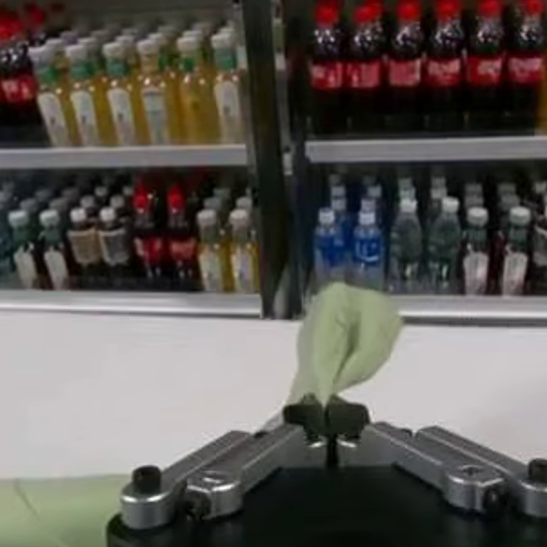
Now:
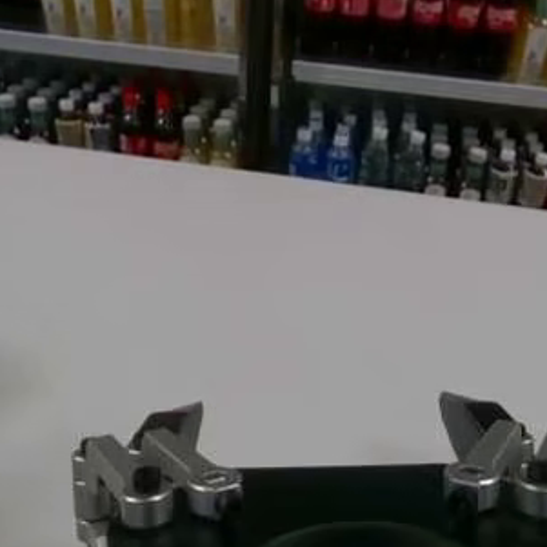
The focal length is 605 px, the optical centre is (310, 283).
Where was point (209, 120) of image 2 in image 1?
[225, 212]
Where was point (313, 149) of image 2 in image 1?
[338, 231]
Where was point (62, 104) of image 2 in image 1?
[74, 215]
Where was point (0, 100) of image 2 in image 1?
[13, 218]
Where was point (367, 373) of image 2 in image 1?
out of view
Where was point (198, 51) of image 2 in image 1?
[205, 145]
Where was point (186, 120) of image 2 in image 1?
[200, 216]
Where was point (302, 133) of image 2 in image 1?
[324, 216]
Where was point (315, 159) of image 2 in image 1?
[341, 240]
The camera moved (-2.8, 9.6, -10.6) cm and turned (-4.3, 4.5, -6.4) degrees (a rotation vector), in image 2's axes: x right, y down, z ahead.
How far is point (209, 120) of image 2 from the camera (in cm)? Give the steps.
Match in image 1: (225, 212)
Lens distortion: small
Without the rotation = (225, 212) rotated by (4.3, -4.5, 6.4) degrees = (186, 152)
Disparity in y = 152 - 120 = 32 px
Pixels from centre = 152 - 283 = -131 px
Depth = (focal length · move down - pixels from centre · move ahead) / disparity = (605 · 9.6 - (-131) · (-10.6)) / 32 = (5808 - 1388.6) / 32 = 4419.4 / 32 = 138.1 cm
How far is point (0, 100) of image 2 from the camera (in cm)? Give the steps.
Match in image 1: (13, 218)
Lens distortion: small
Without the rotation = (13, 218) rotated by (4.3, -4.5, 6.4) degrees = (-41, 130)
Disparity in x = -41 - 0 = -41 px
Pixels from centre = -41 - 310 = -351 px
Depth = (focal length · move right - pixels from centre · move ahead) / disparity = (605 · (-2.8) - (-351) · (-10.6)) / (-41) = (-1694 - 3720.6) / (-41) = -5414.6 / (-41) = 132.1 cm
